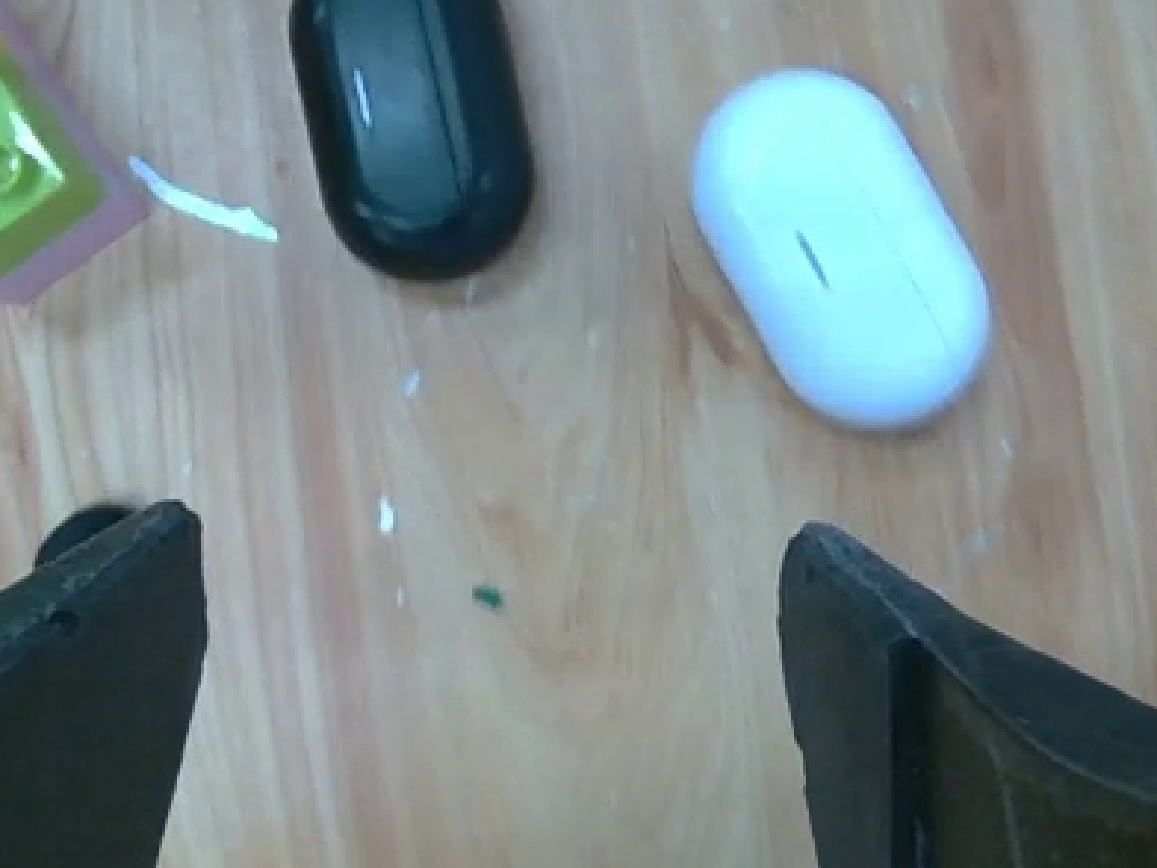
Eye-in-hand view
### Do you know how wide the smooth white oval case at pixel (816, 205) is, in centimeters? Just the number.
3.9

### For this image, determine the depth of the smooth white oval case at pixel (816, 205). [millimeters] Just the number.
221

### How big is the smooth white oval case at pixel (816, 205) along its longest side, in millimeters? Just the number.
68

